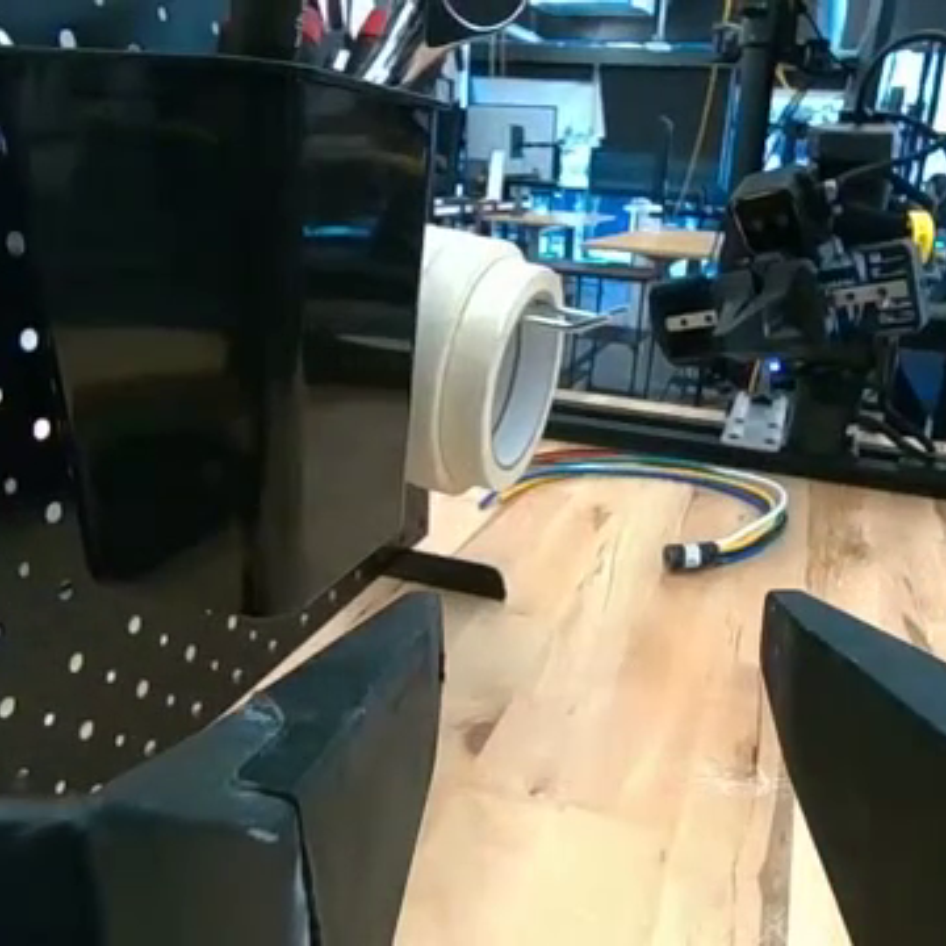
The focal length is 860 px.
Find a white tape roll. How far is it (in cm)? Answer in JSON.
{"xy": [490, 356], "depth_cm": 34.1}
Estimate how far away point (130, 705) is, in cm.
30.6
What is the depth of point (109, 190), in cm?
18.8
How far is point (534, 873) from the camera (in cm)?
31.3
